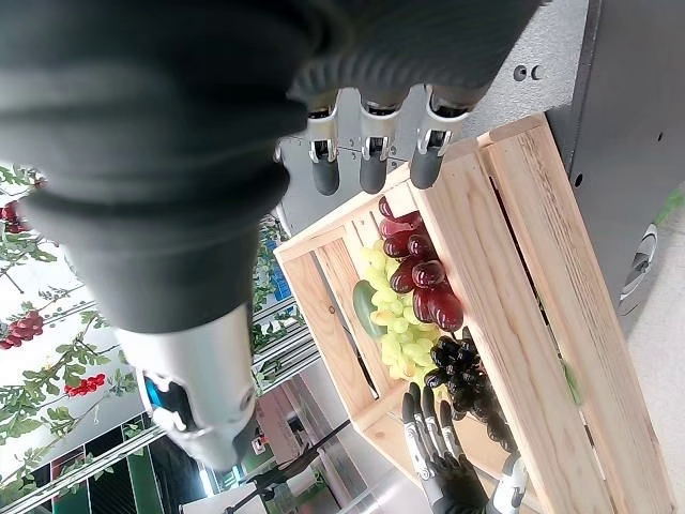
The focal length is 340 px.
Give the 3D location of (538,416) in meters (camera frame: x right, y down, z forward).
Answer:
(0.146, 0.098, 0.232)

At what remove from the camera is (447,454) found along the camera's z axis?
350 millimetres

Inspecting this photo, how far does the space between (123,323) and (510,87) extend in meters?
0.321

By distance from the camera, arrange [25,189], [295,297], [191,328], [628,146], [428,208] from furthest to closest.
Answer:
[25,189], [295,297], [628,146], [428,208], [191,328]

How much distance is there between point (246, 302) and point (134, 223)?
30 millimetres

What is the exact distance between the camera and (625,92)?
270mm

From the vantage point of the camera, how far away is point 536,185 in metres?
0.236

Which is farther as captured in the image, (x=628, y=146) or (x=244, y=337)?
(x=628, y=146)

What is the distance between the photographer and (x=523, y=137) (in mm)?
235

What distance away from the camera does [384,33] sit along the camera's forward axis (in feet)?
0.210

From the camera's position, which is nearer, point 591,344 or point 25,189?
point 591,344

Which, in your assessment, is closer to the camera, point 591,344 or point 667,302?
point 591,344

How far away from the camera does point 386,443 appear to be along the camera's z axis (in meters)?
0.501

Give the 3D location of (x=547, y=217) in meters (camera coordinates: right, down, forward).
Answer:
(0.157, -0.039, 0.239)

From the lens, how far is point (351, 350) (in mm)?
588

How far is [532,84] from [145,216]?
0.308 metres

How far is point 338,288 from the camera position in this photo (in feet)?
1.914

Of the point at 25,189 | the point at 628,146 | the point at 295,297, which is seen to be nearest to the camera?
the point at 628,146

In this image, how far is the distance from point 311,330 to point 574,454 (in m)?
0.383

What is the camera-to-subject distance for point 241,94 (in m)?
0.052

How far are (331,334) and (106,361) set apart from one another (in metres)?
0.887

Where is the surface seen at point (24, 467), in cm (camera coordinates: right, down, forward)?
(-97.6, 62.7, 107.6)

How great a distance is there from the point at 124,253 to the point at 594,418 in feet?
1.062
